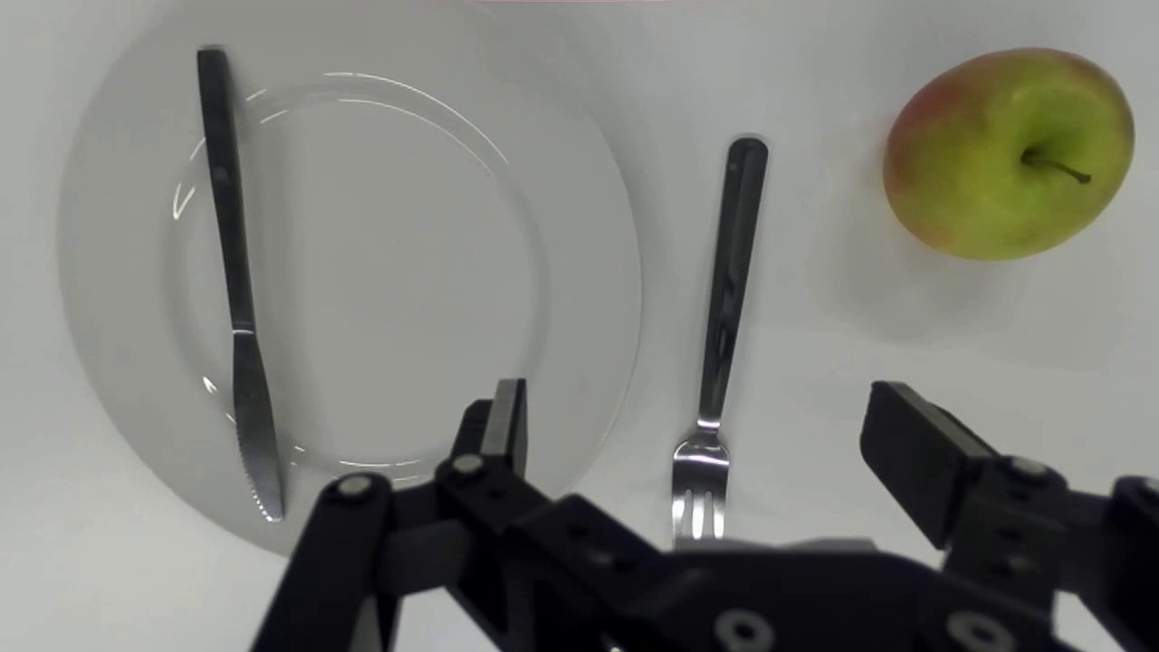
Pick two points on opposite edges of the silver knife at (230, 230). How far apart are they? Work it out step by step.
True size ≈ 20.4 cm
Opposite edges: (207, 48), (267, 519)
Size in the image = √((267 - 207)² + (519 - 48)²) = 475 px
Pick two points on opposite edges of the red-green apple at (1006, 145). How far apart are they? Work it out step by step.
True size ≈ 6.3 cm
Opposite edges: (977, 58), (1041, 250)
Size in the image = √((1041 - 977)² + (250 - 58)²) = 202 px
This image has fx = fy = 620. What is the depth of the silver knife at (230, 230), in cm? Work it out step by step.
Depth = focal length · true size / size in the image = 620 · 20.4 / 475 = 26.6 cm
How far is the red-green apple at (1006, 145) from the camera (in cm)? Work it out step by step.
Depth = focal length · true size / size in the image = 620 · 6.3 / 202 = 19.3 cm
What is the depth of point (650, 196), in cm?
26.0
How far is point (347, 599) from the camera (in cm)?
8.1
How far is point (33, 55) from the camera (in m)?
0.281
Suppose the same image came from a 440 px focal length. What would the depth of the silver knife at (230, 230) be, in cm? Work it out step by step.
Depth = focal length · true size / size in the image = 440 · 20.4 / 475 = 18.9 cm
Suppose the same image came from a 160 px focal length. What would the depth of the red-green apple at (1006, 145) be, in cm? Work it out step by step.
Depth = focal length · true size / size in the image = 160 · 6.3 / 202 = 5.0 cm
